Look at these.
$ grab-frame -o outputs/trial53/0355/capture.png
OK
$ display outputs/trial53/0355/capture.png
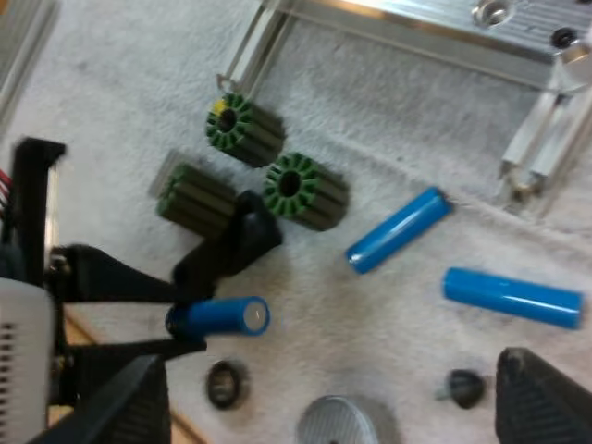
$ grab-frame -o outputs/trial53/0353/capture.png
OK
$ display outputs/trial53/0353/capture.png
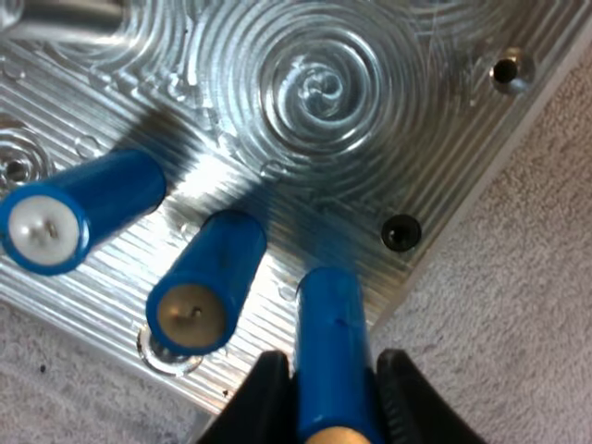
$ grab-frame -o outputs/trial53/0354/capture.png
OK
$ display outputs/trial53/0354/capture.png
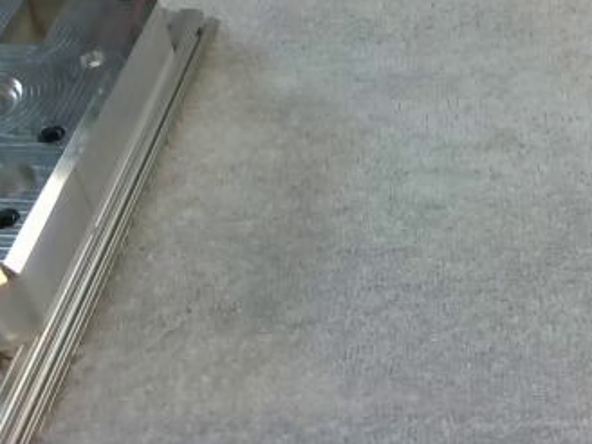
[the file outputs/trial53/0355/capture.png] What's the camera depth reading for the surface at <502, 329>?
28.9 centimetres
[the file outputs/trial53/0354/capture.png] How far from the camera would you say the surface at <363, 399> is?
39.8 centimetres
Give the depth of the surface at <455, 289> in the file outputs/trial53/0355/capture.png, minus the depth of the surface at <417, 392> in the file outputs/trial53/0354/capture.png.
-10.4 centimetres
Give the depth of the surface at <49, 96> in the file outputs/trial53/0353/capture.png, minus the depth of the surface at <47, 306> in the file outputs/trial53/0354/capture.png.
-27.2 centimetres
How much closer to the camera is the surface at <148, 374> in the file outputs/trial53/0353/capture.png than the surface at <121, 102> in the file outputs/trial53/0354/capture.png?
30.5 centimetres
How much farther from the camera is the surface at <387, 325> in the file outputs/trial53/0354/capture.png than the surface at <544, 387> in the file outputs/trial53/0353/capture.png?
19.6 centimetres
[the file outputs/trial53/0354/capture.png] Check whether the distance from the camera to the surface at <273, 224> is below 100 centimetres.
yes
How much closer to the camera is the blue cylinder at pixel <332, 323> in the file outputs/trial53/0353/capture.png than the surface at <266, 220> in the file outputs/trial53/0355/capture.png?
25.8 centimetres
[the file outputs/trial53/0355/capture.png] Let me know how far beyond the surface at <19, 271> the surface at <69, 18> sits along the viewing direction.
35.6 centimetres
